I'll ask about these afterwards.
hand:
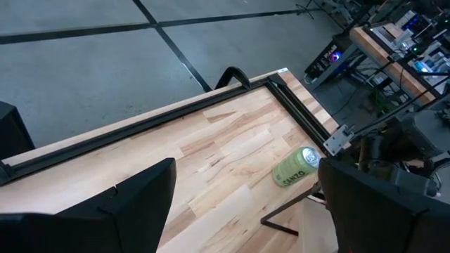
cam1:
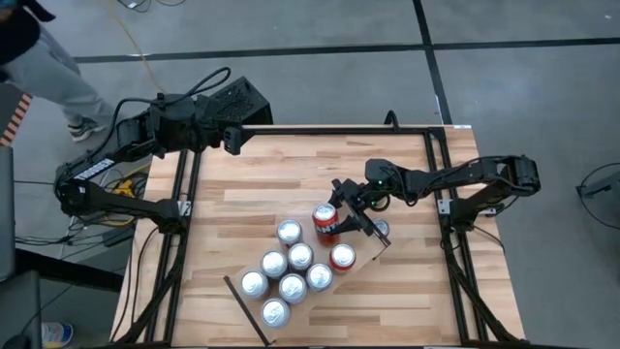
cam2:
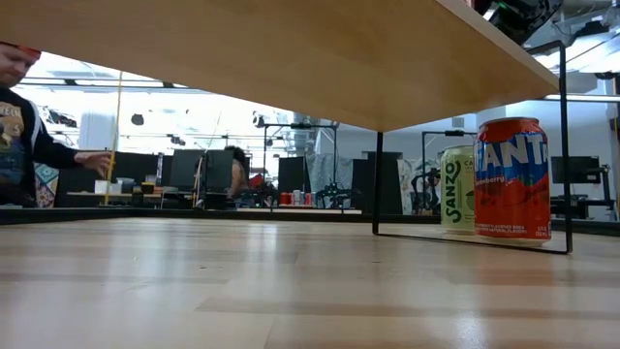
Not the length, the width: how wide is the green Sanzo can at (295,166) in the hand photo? About 66 millimeters.
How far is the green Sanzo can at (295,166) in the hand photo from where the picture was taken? Somewhere near 543 millimeters.
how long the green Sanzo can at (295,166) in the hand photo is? About 134 millimeters, I think.
